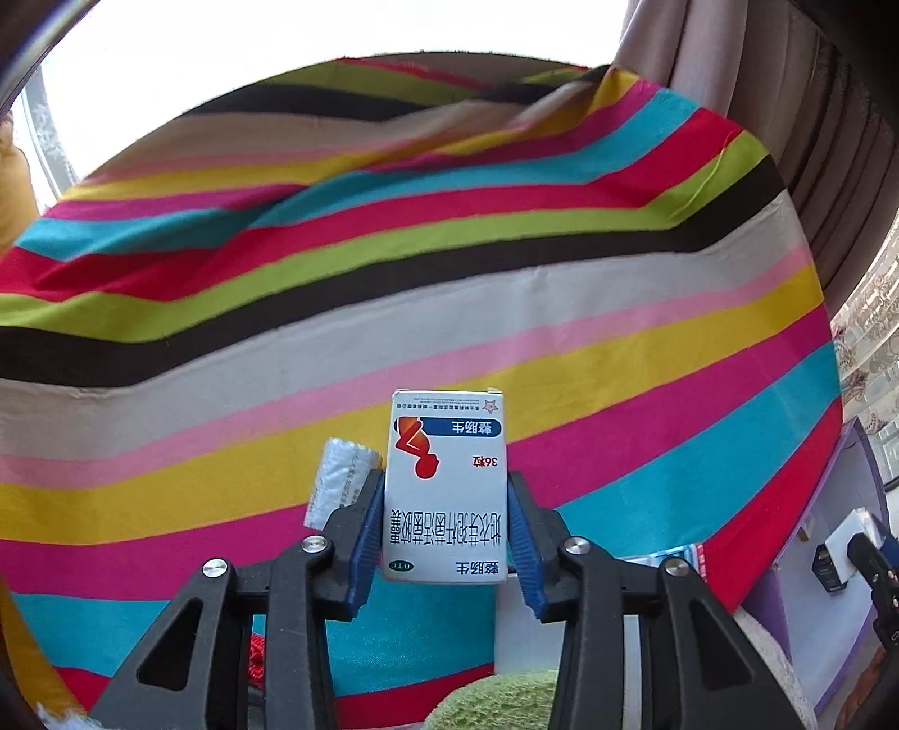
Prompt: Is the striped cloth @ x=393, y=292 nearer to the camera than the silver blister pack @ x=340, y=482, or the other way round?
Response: the silver blister pack

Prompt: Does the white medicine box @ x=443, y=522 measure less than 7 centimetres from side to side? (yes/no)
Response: yes

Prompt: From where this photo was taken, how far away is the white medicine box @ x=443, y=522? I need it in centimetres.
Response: about 10.3 centimetres

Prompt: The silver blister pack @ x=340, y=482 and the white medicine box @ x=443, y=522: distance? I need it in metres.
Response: about 0.059 metres

